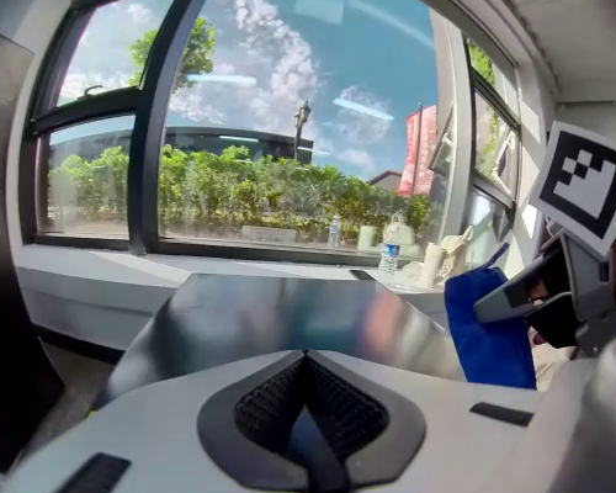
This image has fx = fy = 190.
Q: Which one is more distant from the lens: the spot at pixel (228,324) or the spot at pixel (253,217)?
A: the spot at pixel (253,217)
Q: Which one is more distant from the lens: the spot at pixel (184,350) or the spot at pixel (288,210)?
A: the spot at pixel (288,210)
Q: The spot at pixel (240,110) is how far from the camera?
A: 69.6cm
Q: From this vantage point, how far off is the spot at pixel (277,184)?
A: 82.2cm
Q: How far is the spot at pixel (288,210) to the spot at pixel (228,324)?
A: 71.0cm
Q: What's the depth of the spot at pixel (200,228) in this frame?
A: 77.8cm
